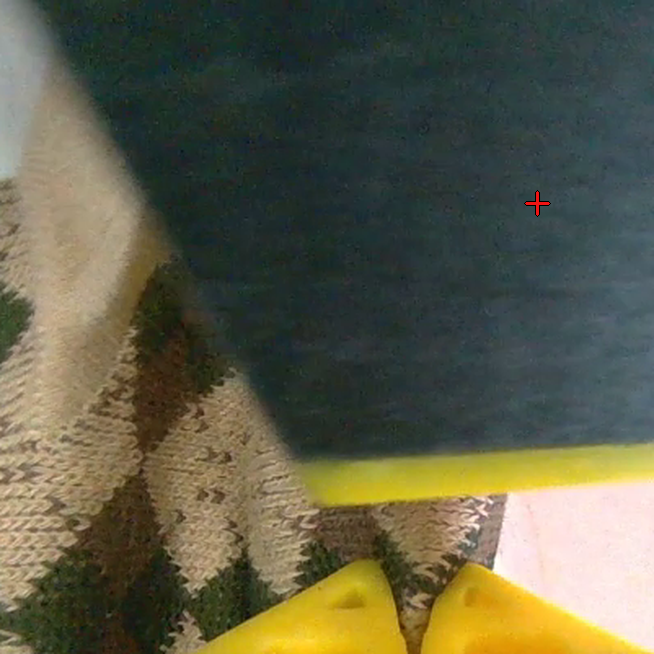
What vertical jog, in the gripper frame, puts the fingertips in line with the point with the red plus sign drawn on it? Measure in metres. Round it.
up 0.07
